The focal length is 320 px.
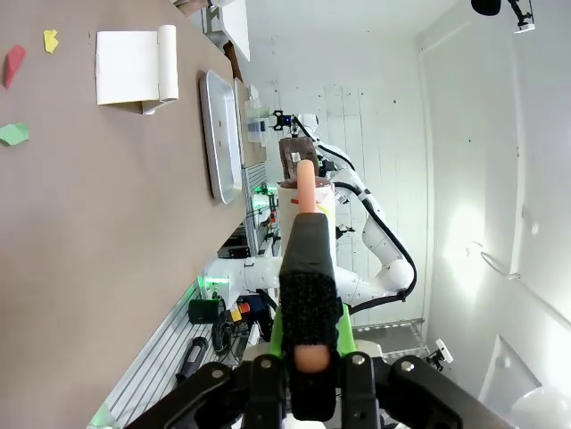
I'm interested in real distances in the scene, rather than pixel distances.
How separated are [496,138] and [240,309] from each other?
229.6cm

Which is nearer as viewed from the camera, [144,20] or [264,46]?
[144,20]

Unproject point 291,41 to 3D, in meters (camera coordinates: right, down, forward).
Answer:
(0.073, -2.179, 3.570)

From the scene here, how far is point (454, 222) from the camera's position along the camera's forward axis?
3158 mm

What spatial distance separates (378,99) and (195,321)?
3.506 metres

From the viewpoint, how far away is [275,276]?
42.72 inches

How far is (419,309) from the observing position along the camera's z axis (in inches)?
162.41

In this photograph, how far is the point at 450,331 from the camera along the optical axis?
10.728ft

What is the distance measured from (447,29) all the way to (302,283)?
3.525m

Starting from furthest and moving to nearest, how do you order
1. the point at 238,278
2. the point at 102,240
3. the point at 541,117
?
the point at 541,117 > the point at 238,278 > the point at 102,240

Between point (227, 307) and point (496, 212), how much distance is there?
229.5 cm

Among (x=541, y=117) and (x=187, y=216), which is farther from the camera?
(x=541, y=117)

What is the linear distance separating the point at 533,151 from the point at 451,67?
4.855 ft

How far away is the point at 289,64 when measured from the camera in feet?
11.961

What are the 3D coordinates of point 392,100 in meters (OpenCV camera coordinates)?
(1.295, -1.442, 3.613)

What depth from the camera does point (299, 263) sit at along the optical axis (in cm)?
10.9

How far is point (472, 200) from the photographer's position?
8.906 feet

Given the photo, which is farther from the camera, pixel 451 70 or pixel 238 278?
pixel 451 70

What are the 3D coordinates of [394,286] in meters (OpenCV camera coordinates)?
(0.365, 0.223, 1.026)

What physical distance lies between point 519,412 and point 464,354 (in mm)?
3182

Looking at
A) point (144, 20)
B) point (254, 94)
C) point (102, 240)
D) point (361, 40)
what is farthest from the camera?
point (361, 40)

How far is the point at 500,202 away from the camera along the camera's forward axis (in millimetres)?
2203

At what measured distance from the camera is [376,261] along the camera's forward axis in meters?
3.980
